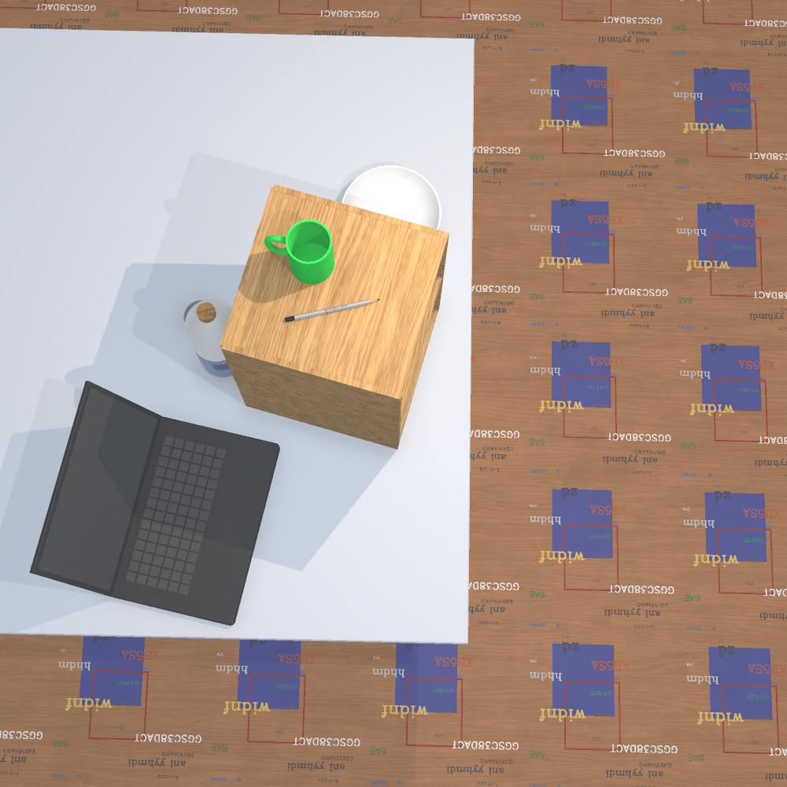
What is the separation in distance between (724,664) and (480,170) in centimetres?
124.9

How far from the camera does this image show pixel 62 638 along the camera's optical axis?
315.7cm

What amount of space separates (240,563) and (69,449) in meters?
0.36

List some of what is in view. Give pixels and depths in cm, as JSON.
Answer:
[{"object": "laptop", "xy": [155, 509], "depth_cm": 255.0}, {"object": "bottle", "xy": [208, 336], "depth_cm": 236.1}]

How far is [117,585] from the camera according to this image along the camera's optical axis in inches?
99.21

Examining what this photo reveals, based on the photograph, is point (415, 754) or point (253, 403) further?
point (415, 754)

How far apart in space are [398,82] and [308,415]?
683 millimetres

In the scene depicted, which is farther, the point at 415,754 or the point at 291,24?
the point at 291,24

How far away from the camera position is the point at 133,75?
2.74m

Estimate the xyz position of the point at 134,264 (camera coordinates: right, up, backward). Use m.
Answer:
(-0.475, 0.237, -2.661)

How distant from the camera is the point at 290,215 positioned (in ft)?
7.39

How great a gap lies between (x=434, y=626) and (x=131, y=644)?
91.3cm

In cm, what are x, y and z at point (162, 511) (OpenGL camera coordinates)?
(-40.5, -20.8, -254.9)

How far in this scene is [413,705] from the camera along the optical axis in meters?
3.13

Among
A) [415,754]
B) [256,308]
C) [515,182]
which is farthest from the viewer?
[515,182]

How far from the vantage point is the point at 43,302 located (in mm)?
2644

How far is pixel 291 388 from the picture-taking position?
7.671ft

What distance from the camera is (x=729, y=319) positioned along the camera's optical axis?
332.5cm
